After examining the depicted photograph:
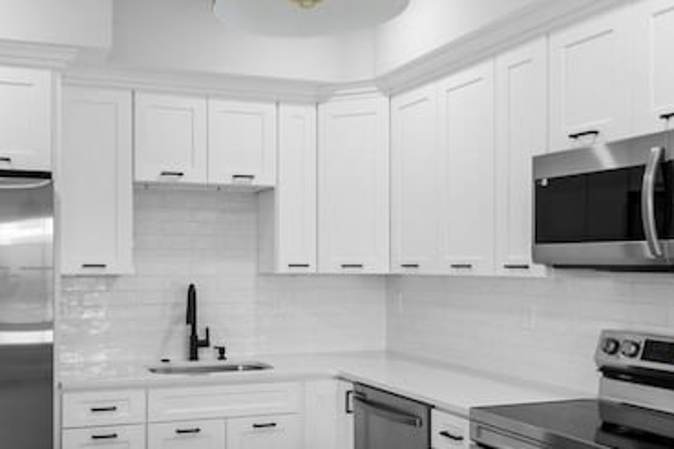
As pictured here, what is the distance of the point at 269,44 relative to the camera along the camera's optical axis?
4182 mm

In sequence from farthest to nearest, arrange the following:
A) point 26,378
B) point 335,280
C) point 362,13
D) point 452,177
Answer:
1. point 335,280
2. point 452,177
3. point 26,378
4. point 362,13

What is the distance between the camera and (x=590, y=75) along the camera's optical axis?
3.03 meters

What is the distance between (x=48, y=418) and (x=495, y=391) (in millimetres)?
1887

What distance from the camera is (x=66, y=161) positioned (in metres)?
3.76

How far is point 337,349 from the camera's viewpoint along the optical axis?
470cm

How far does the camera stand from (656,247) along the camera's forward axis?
2623mm

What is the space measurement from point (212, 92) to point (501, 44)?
146 cm

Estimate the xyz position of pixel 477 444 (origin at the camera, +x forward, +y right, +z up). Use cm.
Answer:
(293, 51, -80)

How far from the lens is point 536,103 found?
3.30 m

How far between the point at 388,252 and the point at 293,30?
2.83 meters

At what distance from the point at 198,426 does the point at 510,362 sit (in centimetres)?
150

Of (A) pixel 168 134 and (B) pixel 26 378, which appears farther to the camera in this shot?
(A) pixel 168 134

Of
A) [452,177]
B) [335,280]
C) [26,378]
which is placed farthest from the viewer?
[335,280]

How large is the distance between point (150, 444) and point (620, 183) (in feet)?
7.37

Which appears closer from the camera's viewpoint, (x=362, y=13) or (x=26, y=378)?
(x=362, y=13)

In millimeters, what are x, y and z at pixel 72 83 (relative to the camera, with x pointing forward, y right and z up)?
(3813, -1278, 685)

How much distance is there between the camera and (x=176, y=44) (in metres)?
4.04

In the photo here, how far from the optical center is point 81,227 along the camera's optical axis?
377 cm

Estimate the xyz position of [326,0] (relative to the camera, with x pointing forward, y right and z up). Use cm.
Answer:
(150, -2, 41)

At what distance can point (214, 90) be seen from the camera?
4.16 metres

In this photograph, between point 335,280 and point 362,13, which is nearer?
point 362,13

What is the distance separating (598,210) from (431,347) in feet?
5.71
